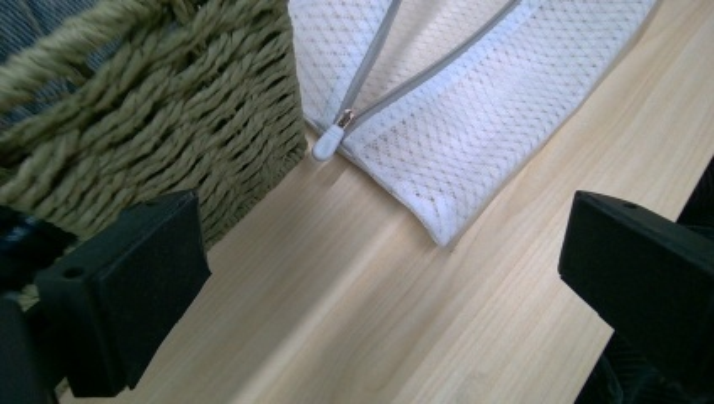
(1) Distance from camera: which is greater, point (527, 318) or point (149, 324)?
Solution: The more distant is point (527, 318).
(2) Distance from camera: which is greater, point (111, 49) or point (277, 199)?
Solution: The more distant is point (277, 199).
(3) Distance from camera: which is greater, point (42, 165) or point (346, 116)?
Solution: The more distant is point (346, 116).
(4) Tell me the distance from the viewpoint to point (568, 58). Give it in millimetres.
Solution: Somewhere near 219mm.
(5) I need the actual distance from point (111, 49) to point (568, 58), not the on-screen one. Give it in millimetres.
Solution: roughly 235mm
